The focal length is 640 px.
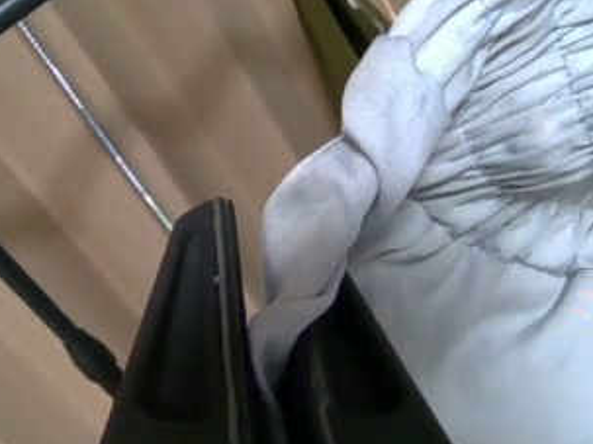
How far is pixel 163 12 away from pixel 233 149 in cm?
20.9

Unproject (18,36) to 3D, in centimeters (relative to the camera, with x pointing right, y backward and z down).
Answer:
(-30.7, -68.5, -20.6)

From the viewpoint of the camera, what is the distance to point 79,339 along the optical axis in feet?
1.87

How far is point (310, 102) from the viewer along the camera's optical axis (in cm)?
91.9

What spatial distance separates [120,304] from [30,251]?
0.581ft

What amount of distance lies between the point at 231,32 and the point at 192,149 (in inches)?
6.21

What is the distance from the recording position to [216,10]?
2.611 ft

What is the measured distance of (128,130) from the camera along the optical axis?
770 millimetres

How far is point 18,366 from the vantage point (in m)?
0.90

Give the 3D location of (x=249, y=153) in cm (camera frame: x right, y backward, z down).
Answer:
(-6.9, -90.8, -9.5)

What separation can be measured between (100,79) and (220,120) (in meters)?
0.18

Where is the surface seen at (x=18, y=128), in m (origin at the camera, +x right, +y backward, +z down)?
(-0.339, -0.754, -0.116)

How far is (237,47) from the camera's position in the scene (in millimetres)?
827

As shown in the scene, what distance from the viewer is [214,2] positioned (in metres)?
0.79

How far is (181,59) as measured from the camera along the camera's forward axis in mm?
810

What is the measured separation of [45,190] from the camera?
2.678 feet
